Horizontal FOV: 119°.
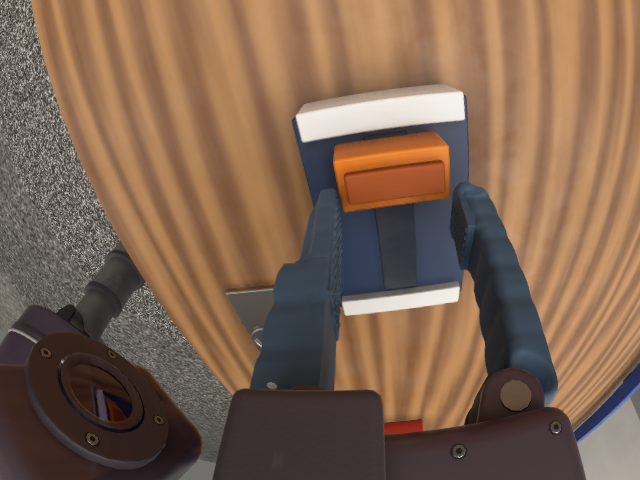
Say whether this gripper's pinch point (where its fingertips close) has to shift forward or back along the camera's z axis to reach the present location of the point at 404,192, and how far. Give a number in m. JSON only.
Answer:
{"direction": "back", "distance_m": 0.027}

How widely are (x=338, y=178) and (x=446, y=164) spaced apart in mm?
66

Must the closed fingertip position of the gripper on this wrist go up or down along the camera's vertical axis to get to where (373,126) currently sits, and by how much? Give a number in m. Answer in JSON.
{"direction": "up", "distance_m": 0.054}

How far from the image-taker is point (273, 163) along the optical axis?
0.823ft

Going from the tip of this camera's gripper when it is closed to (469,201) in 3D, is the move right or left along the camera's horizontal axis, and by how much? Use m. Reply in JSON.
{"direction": "right", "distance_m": 0.072}

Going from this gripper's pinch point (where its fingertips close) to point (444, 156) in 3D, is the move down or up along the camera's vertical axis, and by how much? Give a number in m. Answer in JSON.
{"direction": "up", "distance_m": 0.031}

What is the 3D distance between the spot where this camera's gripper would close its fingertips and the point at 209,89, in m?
0.144

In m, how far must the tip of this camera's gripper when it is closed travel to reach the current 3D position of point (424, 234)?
0.080

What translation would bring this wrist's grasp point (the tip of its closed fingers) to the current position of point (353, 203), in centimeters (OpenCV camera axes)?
(0.7, -0.3, -2.0)

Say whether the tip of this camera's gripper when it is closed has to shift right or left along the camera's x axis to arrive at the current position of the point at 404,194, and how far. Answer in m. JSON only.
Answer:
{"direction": "right", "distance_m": 0.037}

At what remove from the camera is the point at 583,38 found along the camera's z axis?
15.2cm

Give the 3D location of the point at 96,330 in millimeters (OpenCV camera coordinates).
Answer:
(-540, 219, 589)

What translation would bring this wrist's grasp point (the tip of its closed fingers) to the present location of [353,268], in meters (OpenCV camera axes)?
(0.016, 0.043, 0.061)

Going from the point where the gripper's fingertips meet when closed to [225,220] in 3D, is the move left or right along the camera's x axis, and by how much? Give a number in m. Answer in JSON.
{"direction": "left", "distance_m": 0.104}

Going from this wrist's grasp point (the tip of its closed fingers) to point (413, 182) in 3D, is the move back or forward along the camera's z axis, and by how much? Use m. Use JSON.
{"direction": "back", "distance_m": 0.031}

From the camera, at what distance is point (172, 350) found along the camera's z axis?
6.614ft

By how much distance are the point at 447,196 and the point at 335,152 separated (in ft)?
0.249

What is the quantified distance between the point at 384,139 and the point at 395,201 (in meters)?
0.042

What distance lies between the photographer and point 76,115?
0.744 ft

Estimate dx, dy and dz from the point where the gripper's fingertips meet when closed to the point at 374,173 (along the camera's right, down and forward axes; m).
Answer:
(0.018, -0.019, -0.031)
